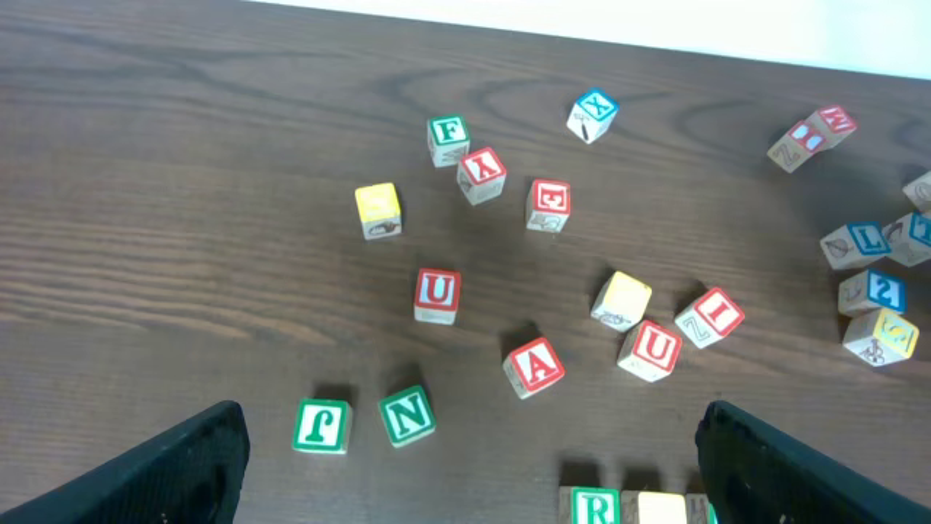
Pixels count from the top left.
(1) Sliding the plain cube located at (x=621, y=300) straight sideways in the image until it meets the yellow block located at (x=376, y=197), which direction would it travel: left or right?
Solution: left
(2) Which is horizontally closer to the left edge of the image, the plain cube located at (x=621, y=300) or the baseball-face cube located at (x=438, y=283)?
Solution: the baseball-face cube
